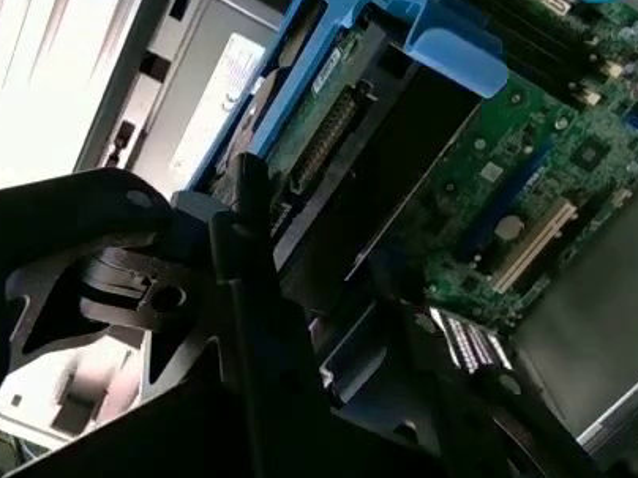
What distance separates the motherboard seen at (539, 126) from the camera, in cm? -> 46.0 centimeters from the camera.
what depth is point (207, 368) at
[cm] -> Estimated at 9.4 centimeters.
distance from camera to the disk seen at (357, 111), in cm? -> It's roughly 13.2 centimeters from the lens.
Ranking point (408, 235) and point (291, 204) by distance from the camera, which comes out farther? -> Point (408, 235), by depth.
